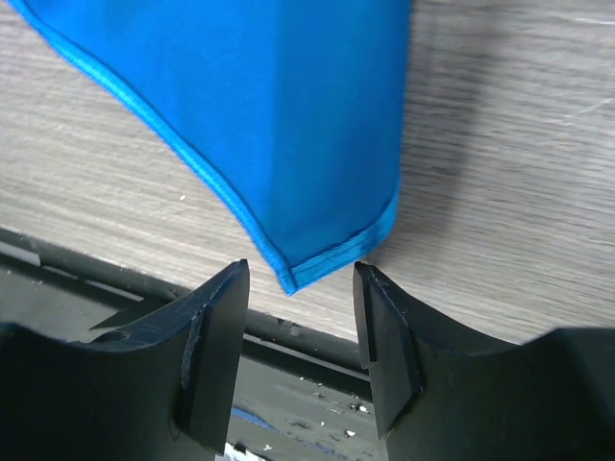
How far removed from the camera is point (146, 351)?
61 mm

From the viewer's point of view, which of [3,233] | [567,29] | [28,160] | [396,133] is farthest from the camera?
[3,233]

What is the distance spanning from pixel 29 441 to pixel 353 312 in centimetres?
14.1

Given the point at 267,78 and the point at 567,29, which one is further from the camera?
the point at 267,78

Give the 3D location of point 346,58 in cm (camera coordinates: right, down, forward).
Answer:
(1.1, -5.2, 11.3)

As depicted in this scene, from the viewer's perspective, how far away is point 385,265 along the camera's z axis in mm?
151

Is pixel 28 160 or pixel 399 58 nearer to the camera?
pixel 399 58

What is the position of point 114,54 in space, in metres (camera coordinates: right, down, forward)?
(-0.073, -0.066, 0.140)

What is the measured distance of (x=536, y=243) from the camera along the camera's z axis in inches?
4.93

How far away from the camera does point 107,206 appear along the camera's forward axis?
191 millimetres

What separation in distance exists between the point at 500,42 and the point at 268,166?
0.082 metres

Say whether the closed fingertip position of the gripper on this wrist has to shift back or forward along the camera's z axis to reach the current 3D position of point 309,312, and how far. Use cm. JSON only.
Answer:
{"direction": "forward", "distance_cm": 3.2}

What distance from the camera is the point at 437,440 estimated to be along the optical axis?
0.068 metres

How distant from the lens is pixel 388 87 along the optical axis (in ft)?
0.377

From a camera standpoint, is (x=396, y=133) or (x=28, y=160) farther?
(x=28, y=160)

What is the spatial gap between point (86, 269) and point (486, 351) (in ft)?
0.882

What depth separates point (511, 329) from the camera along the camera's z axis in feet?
0.480

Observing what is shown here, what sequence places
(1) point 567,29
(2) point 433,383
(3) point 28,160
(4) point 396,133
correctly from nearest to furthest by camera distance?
(2) point 433,383, (1) point 567,29, (4) point 396,133, (3) point 28,160

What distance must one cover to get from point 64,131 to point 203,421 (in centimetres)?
15.2

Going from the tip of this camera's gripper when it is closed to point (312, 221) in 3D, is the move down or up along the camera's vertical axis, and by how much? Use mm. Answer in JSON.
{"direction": "up", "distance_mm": 21}

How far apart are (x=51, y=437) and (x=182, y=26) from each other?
12.5 cm

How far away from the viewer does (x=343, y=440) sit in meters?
0.228

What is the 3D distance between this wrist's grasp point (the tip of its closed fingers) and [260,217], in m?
0.028

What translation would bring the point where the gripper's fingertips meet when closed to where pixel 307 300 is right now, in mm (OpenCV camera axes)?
(2, 15, 27)

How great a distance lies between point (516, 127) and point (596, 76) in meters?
0.021

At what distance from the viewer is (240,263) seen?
143 mm

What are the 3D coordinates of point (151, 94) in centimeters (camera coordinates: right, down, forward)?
(-6.0, -5.2, 14.3)
